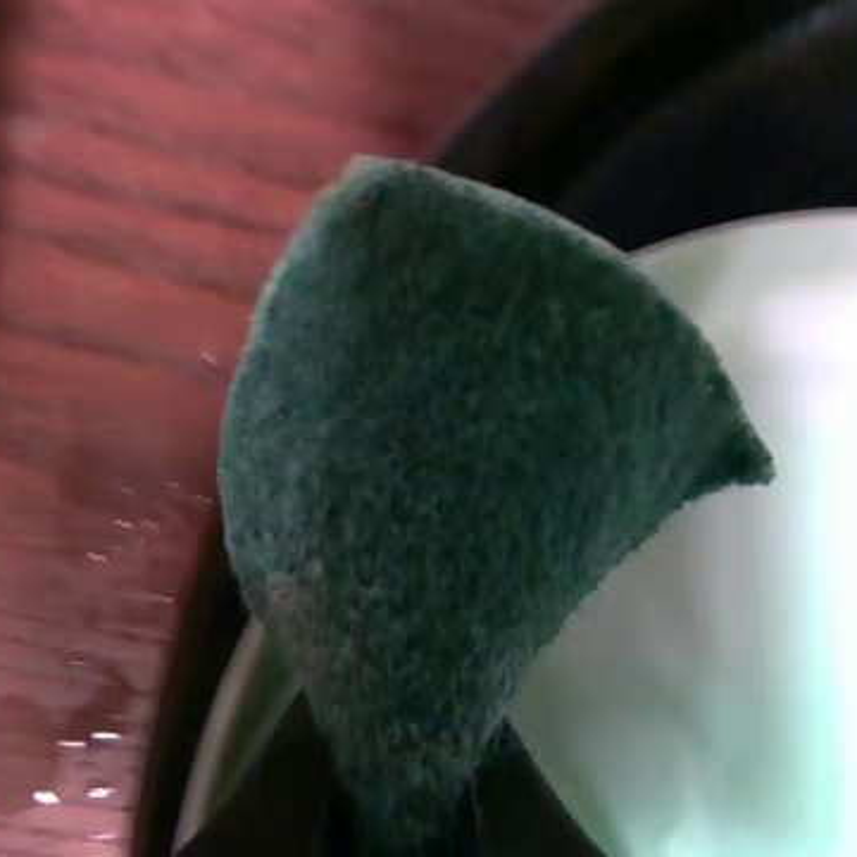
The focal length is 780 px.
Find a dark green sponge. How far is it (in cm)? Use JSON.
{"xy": [486, 408], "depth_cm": 7.4}
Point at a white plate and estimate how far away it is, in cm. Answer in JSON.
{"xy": [846, 677], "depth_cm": 12.0}
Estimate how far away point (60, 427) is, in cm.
11.6
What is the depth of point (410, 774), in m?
0.07
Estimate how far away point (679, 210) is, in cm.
12.5
